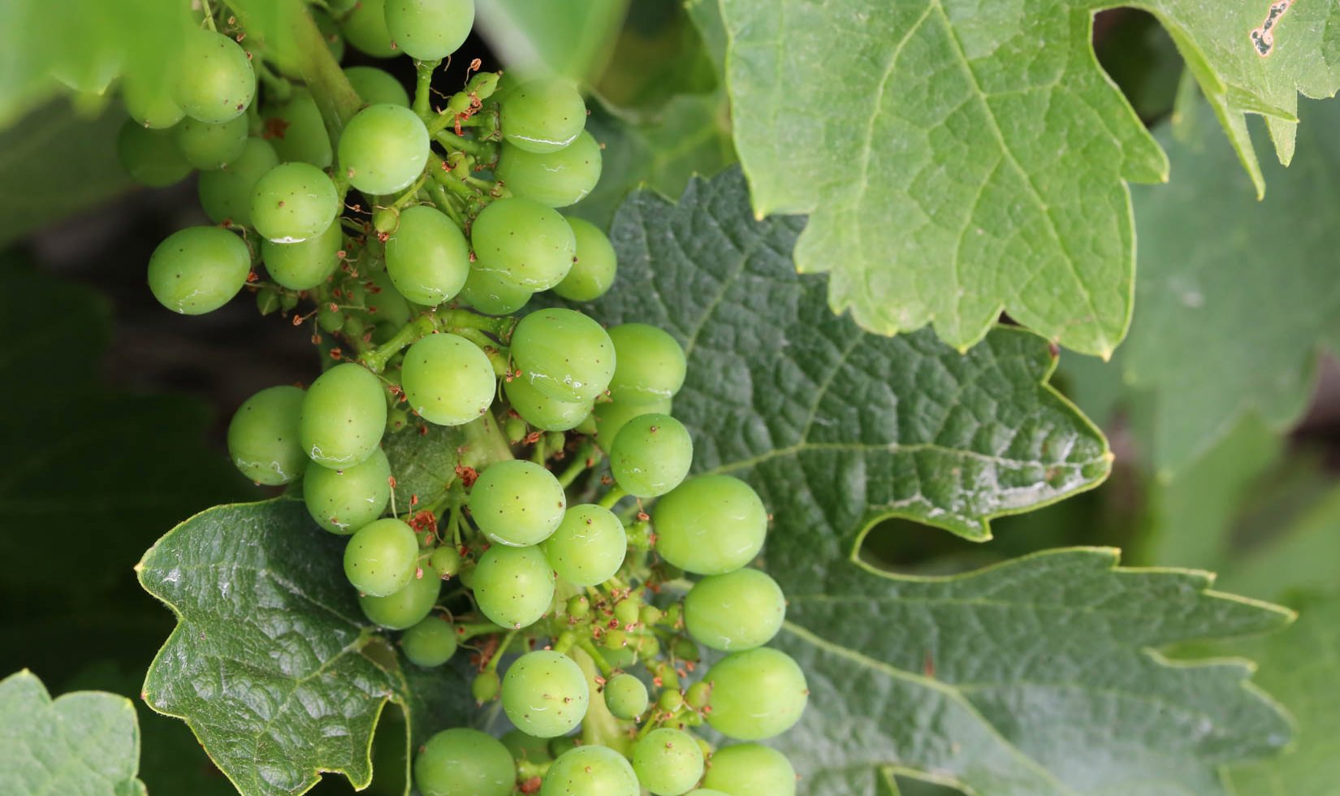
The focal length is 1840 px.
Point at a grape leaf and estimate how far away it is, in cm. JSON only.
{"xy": [840, 378], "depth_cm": 22.2}
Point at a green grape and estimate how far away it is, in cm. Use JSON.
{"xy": [711, 524], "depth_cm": 19.4}
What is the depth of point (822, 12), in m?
0.191
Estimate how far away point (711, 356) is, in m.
0.223
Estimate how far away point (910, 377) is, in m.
0.220
